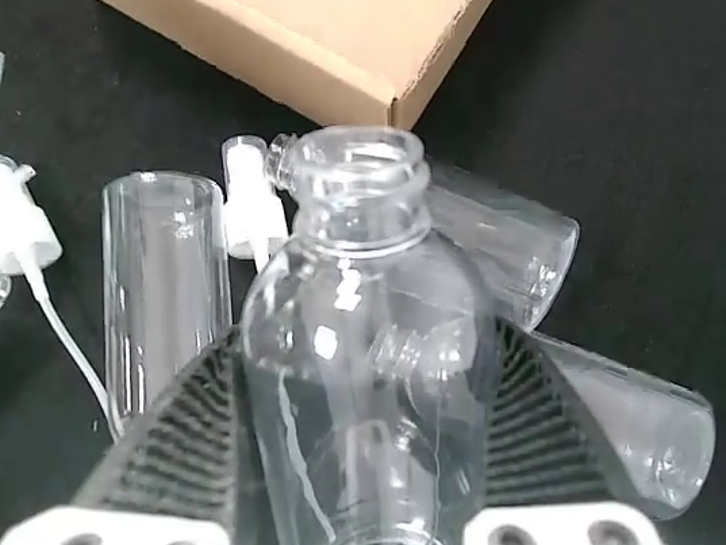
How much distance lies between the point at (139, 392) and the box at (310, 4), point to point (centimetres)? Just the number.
16.6

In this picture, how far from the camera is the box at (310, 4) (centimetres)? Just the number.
25.4

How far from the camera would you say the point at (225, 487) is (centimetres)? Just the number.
9.4

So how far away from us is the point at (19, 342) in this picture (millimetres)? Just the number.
234

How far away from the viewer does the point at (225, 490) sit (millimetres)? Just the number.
94

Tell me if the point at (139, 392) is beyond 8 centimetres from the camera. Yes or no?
yes

